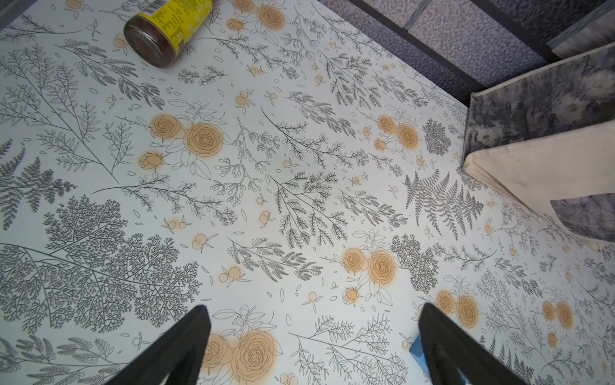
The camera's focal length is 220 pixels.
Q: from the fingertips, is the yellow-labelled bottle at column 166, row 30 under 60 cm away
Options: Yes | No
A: Yes
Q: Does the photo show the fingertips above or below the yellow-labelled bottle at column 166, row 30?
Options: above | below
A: below
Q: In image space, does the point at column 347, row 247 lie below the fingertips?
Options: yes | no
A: no
